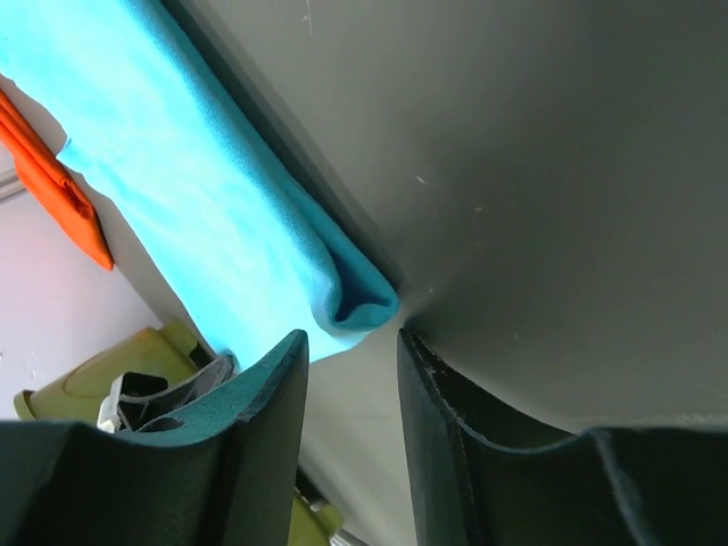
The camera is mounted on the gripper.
For the next grasp on the turquoise cloth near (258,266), shift left or shift right?
Answer: left
How far into the scene is the turquoise cloth, counting from the camera?
Answer: around 17.9 centimeters
